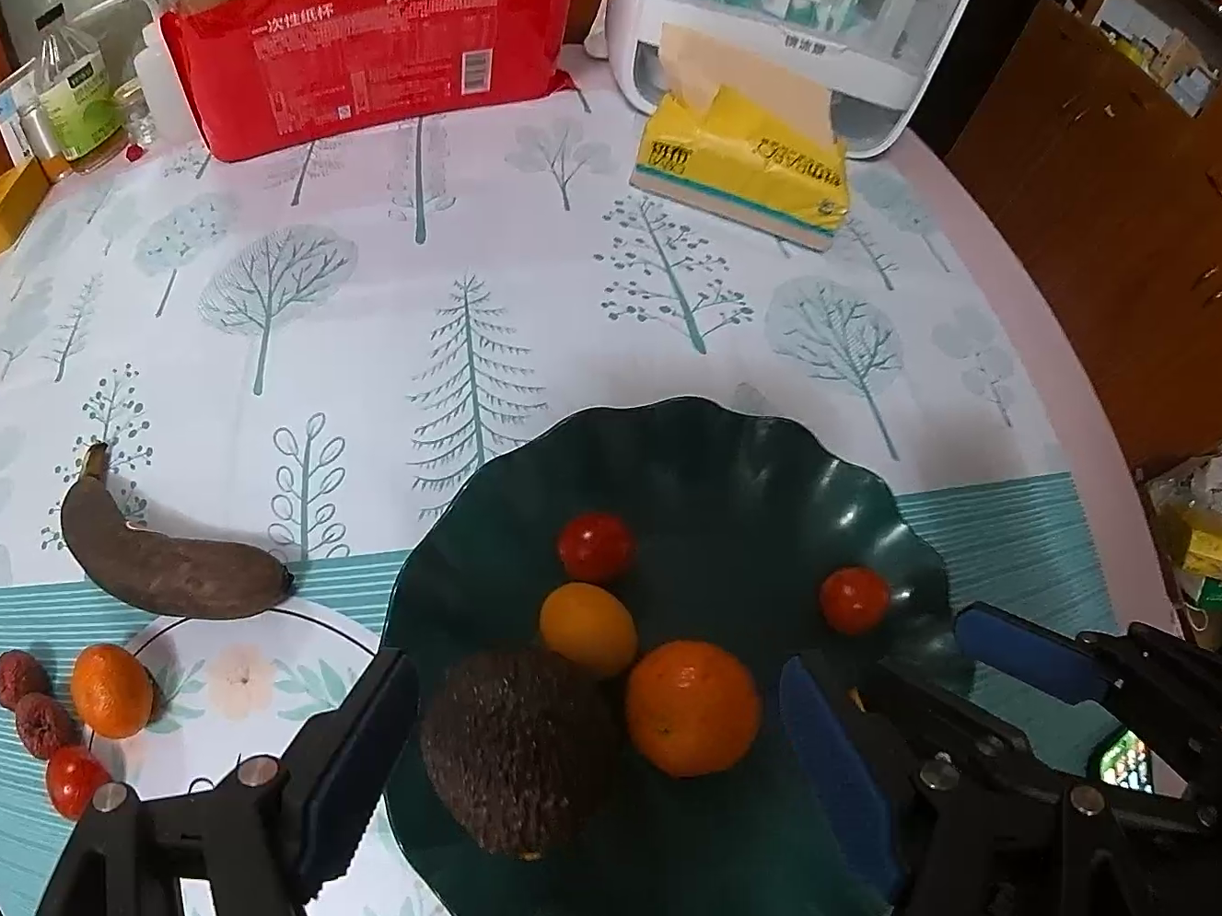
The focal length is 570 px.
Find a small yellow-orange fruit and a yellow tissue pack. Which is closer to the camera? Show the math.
Small yellow-orange fruit: pixel (587, 628), depth: about 18.3 cm
Yellow tissue pack: pixel (742, 162), depth: about 27.9 cm
Compare the depths: 18.3 < 27.9
Closer: small yellow-orange fruit
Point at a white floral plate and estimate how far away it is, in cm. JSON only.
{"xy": [246, 678], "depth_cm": 18.8}
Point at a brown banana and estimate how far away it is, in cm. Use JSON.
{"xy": [167, 563], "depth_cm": 17.2}
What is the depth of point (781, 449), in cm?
23.1
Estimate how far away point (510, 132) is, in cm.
33.5
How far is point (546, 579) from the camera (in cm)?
21.2
